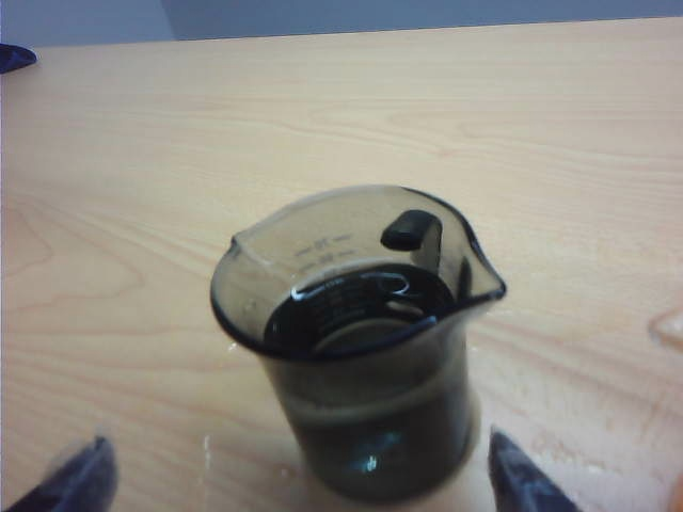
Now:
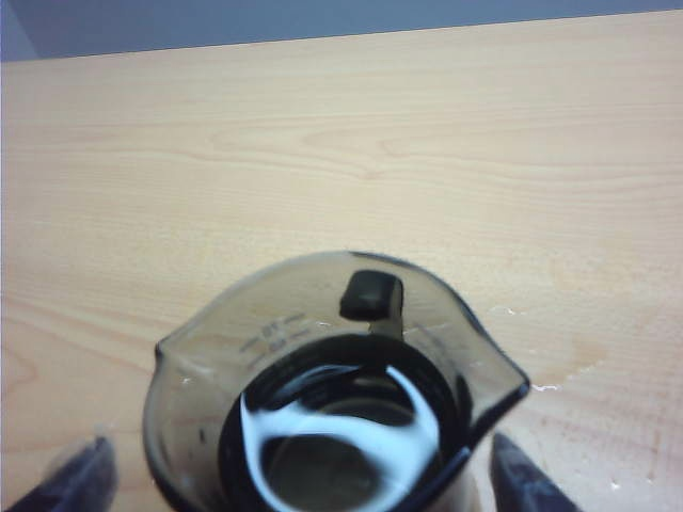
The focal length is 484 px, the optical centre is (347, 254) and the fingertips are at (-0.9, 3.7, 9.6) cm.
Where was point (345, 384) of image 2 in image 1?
[379, 304]
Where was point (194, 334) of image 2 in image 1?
[261, 235]
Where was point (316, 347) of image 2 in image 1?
[360, 266]
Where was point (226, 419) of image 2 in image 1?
[277, 307]
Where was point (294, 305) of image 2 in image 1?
[344, 227]
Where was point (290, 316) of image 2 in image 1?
[340, 236]
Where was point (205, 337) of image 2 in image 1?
[269, 239]
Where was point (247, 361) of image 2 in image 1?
[299, 265]
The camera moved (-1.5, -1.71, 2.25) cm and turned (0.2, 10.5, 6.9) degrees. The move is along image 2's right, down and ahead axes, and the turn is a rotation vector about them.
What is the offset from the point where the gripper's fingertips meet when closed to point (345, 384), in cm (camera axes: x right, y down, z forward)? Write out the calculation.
Match in image 1: (379, 304)
Lens distortion: small
Without the rotation = (379, 304) rotated by (-0.2, -10.5, -6.9) degrees = (296, 307)
Disparity in y = 307 - 384 = -77 px
Pixels from centre = 307 - 254 = 53 px
Depth = (focal length × move down - pixels from centre × move ahead) / disparity = (484 × (-1.71) - 53 × 2.25) / (-77) = (-827.64 - 119.25) / (-77) = -946.89 / (-77) = 12.3 cm
Right of the camera = (x - centre x) × depth / focal length = (345 - 347) × 12.3 / 484 = -0.1 cm
Down from the camera = (y - centre y) × depth / focal length = (384 - 254) × 12.3 / 484 = 3.3 cm
Offset = (right, down, depth) - fingertips = (-0.1, 3.3, 12.3) - (-0.9, 3.7, 9.6) = (0.8, -0.4, 2.7) cm
If I closed now, would that point be between the fingertips? no
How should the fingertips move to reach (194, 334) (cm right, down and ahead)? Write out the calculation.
Match in image 1: (261, 235)
Lens distortion: small
Without the rotation = (261, 235) rotated by (-0.2, -10.5, -6.9) degrees = (164, 252)
Disparity in y = 252 - 334 = -82 px
Pixels from centre = 252 - 254 = -2 px
Depth = (focal length × move down - pixels from centre × move ahead) / disparity = (484 × (-1.71) - (-2) × 2.25) / (-82) = (-827.64 - (-4.5)) / (-82) = -823.14 / (-82) = 10.0 cm
Right of the camera = (x - centre x) × depth / focal length = (194 - 347) × 10.0 / 484 = -3.2 cm
Down from the camera = (y - centre y) × depth / focal length = (334 - 254) × 10.0 / 484 = 1.7 cm
Offset = (right, down, depth) - fingertips = (-3.2, 1.7, 10.0) - (-0.9, 3.7, 9.6) = (-2.3, -2.0, 0.4) cm
If I closed now, would that point be between the fingertips? maybe
